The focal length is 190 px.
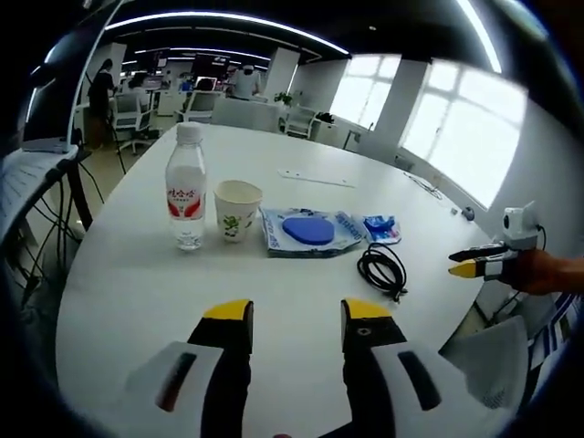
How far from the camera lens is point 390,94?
264.5 cm

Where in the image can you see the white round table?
(137,292)

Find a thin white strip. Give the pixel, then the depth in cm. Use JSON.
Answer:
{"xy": [315, 178], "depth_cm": 62.7}

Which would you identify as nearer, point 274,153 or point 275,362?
point 275,362

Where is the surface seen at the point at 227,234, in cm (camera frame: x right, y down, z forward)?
(-10.8, 2.5, 28.1)

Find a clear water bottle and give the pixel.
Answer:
[187,196]

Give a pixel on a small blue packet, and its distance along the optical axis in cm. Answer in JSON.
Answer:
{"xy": [381, 228], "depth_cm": 44.6}

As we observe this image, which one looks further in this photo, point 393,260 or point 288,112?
point 288,112

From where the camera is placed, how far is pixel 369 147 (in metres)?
3.185

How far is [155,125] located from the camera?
289.7 centimetres

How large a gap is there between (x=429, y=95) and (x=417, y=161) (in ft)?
3.784

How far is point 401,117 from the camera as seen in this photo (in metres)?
2.512

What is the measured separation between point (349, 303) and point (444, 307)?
1.249 feet

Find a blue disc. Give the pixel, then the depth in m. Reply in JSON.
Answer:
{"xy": [308, 230], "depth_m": 0.363}

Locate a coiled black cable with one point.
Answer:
(383,269)

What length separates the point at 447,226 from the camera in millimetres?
754

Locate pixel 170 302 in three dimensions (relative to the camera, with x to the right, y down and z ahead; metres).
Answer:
(-0.153, 0.102, 0.178)

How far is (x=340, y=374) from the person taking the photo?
167 mm

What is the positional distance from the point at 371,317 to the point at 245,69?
2.929 meters

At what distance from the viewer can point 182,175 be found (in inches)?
7.33

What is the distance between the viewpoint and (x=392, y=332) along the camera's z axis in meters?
0.071

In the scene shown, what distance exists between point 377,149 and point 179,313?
350.9 centimetres

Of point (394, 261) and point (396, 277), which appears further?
point (394, 261)
